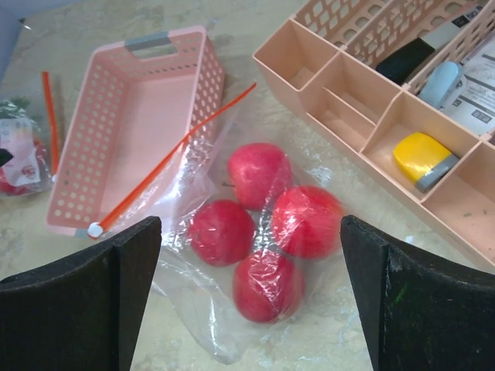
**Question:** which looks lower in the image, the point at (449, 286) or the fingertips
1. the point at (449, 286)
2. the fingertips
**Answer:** 1.

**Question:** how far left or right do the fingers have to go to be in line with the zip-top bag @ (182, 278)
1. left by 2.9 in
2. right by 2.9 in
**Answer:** 1.

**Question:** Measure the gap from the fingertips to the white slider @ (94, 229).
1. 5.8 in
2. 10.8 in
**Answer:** 2.

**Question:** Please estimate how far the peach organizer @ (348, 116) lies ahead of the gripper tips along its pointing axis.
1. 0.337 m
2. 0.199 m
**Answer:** 2.

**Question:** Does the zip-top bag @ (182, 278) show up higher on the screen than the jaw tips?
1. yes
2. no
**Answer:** 2.

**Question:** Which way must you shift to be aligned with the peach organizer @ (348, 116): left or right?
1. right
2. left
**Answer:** 1.

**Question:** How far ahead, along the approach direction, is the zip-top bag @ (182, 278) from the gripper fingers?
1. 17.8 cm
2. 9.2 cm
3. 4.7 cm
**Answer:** 3.

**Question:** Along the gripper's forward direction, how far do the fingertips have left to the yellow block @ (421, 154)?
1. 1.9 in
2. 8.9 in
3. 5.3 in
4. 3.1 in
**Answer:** 3.

